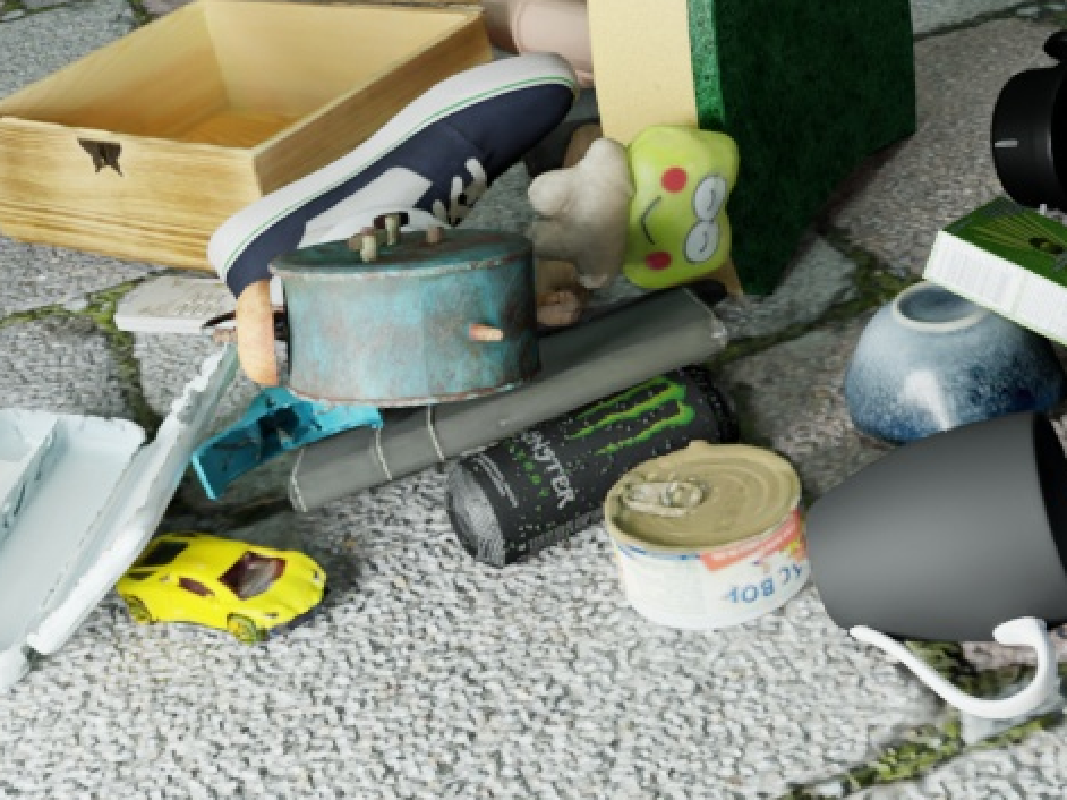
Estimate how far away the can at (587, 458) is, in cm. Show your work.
Opposite edges: (452, 528), (726, 398)
True size ≈ 14.0 cm
Size in pixels = sqrt((726 - 452)^2 + (528 - 398)^2) = 303 px
Focal length ≈ 2080 px
Depth = focal length * true size / size in pixels = 2080 * 14.0 / 303 = 96.1 cm
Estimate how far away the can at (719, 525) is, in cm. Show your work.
Opposite edges: (604, 530), (804, 530)
True size ≈ 8.6 cm
Size in pixels = 804 - 604 = 200 px
Depth = focal length * true size / size in pixels = 2080 * 8.6 / 200 = 89.4 cm
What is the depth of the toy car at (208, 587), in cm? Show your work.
Opposite edges: (127, 569), (318, 604)
True size ≈ 8.8 cm
Size in pixels = sqrt((318 - 127)^2 + (604 - 569)^2) = 194 px
Depth = focal length * true size / size in pixels = 2080 * 8.8 / 194 = 94.4 cm
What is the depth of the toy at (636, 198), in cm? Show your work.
Opposite edges: (529, 188), (735, 188)
True size ≈ 10.5 cm
Size in pixels = 735 - 529 = 206 px
Depth = focal length * true size / size in pixels = 2080 * 10.5 / 206 = 106.0 cm
